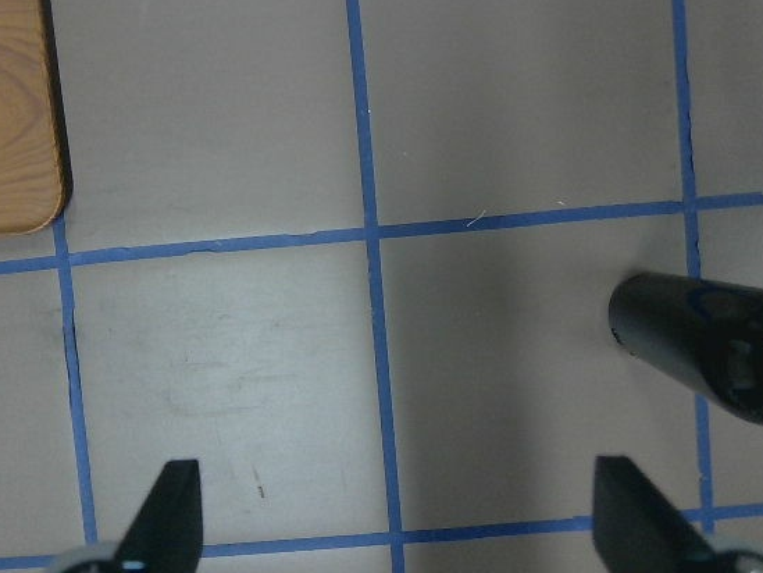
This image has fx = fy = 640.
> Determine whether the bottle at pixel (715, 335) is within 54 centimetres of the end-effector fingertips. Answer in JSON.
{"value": true}
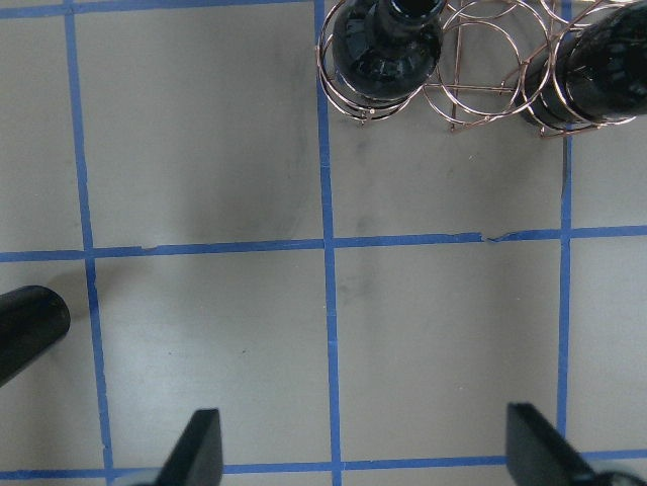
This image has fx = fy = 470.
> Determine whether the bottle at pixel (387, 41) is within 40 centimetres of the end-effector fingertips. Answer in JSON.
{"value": true}
